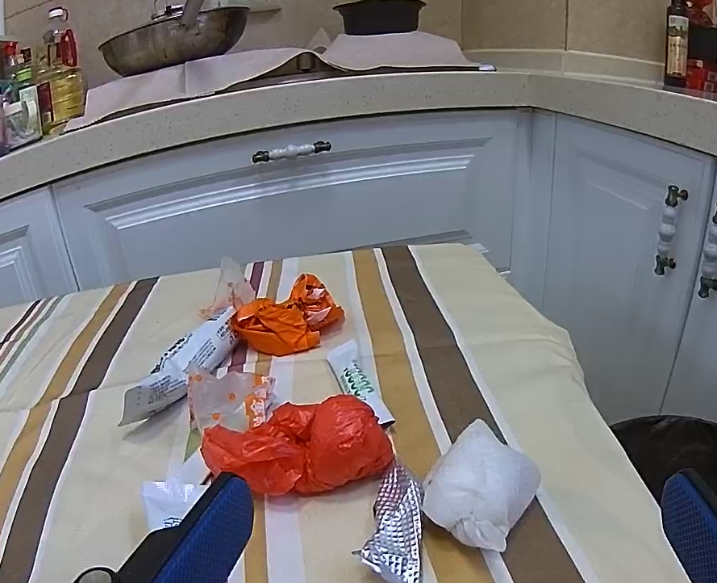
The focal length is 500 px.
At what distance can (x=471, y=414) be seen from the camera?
286 millimetres

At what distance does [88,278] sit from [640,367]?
0.875m

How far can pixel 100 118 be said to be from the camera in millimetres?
682

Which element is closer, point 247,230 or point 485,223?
point 247,230

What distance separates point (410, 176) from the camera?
0.799 metres

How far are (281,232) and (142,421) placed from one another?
50.2 cm

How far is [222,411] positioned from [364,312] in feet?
0.575

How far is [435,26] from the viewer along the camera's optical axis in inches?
47.98

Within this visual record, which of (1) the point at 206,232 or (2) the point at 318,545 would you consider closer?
(2) the point at 318,545

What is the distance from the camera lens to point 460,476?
0.203m

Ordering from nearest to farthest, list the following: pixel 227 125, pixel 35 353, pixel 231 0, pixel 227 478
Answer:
pixel 227 478 < pixel 35 353 < pixel 227 125 < pixel 231 0

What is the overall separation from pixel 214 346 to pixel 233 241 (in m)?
0.441

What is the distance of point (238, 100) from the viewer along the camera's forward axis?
26.44 inches

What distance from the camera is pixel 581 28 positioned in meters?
0.804

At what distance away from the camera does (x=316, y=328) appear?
1.256 ft

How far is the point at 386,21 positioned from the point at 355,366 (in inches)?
32.99

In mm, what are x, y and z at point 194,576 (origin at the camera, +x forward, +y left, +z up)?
(84, 36, -55)

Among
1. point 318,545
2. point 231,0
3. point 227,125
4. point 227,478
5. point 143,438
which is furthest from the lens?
point 231,0

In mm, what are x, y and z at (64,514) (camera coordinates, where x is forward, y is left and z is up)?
(241, 186, -124)

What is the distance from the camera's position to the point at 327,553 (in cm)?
21.1

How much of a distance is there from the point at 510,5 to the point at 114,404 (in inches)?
43.12

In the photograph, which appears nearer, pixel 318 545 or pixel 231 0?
pixel 318 545

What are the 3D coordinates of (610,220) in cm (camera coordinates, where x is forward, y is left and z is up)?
(65.6, -36.0, 11.0)
